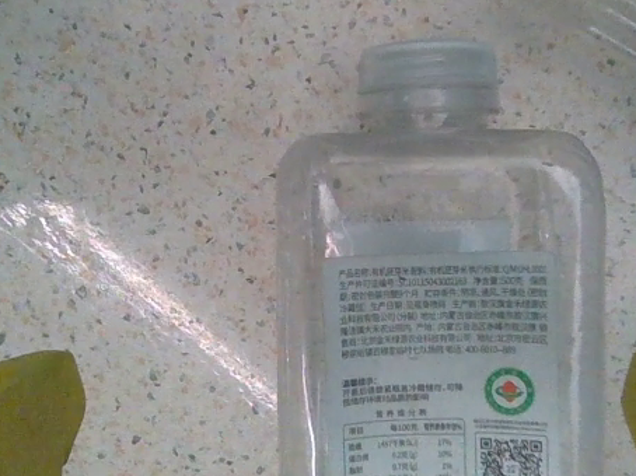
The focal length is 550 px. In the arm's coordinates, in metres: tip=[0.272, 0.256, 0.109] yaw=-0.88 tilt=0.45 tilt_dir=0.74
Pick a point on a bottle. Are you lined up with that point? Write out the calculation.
Bottle: pixel (447, 265)
Going straight down, the gripper lands at: (355, 298)
Error right in the picture ~ 0.025 m
Error up in the picture ~ 0.009 m
Picture right, in the arm's axes = (cos(yaw), sin(yaw)) = (cos(-0.88), sin(-0.88)) = (0.637, -0.771)
Picture up, in the arm's axes = (-sin(yaw), cos(yaw)) = (0.771, 0.637)
Move = error right * picture right + error up * picture up = 0.025 * (0.637, -0.771) + 0.009 * (0.771, 0.637) = (0.023, -0.014) m
New position = tip + move = (0.272, 0.256) + (0.023, -0.014) = (0.295, 0.242) m
Length of the move = sqrt(0.023**2 + (-0.014)**2) = 0.027 m
Lined up (within 0.02 m)? 0.027 >= 0.02, so no
